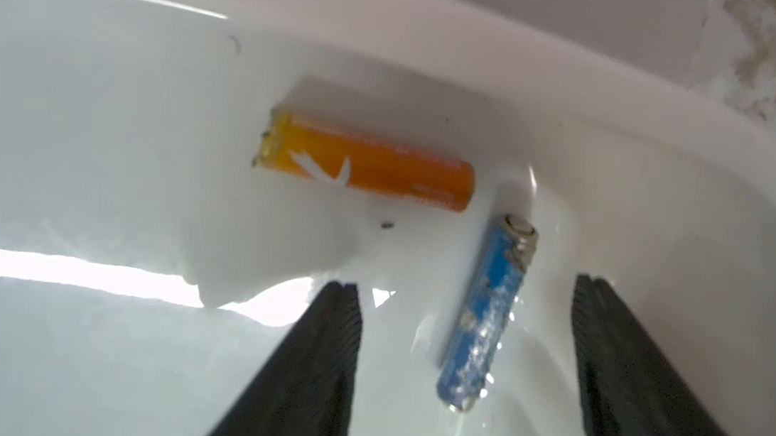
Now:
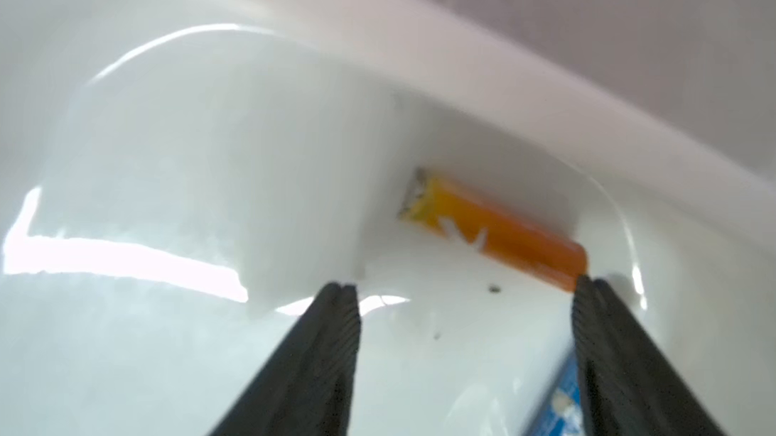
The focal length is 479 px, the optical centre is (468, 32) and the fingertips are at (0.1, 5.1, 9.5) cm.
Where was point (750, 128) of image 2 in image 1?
[661, 38]
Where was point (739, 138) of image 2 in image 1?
[653, 49]
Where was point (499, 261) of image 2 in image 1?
[371, 191]
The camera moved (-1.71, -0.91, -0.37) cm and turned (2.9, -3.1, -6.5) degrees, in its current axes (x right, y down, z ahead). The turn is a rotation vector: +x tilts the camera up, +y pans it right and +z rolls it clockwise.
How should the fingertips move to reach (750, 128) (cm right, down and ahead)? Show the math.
In image 1: (661, 38)
Lens distortion: small
Corrected for the turn = (661, 38) rotated by (-2.9, 3.1, 6.5) degrees = (689, 87)
Parallax in x = 689 - 750 = -61 px
Pixels from centre = 689 - 468 = 221 px
Depth = (focal length * move right - pixels from centre * move ahead) / parallax = (479 * (-1.71) - 221 * (-0.37)) / (-61) = (-819.09 - (-81.77)) / (-61) = -737.32 / (-61) = 12.1 cm
Right of the camera = (x - centre x) * depth / focal length = (750 - 468) * 12.1 / 479 = 7.1 cm
Down from the camera = (y - centre y) * depth / focal length = (128 - 32) * 12.1 / 479 = 2.4 cm
Offset = (right, down, depth) - fingertips = (7.1, 2.4, 12.1) - (0.1, 5.1, 9.5) = (7.0, -2.7, 2.6) cm
If I closed now, would that point be between the fingertips? no
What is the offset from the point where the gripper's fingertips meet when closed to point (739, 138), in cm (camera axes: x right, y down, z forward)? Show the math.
In image 1: (653, 49)
Lens distortion: small
Corrected for the turn = (653, 49) rotated by (-2.9, 3.1, 6.5) degrees = (680, 97)
Parallax in x = 680 - 739 = -59 px
Pixels from centre = 680 - 468 = 212 px
Depth = (focal length * move right - pixels from centre * move ahead) / parallax = (479 * (-1.71) - 212 * (-0.37)) / (-59) = (-819.09 - (-78.44)) / (-59) = -740.65 / (-59) = 12.6 cm
Right of the camera: about 7.1 cm
Down from the camera: about 2.6 cm
Offset = (right, down, depth) - fingertips = (7.1, 2.6, 12.6) - (0.1, 5.1, 9.5) = (7.0, -2.5, 3.1) cm
If I closed now, would that point be between the fingertips? no
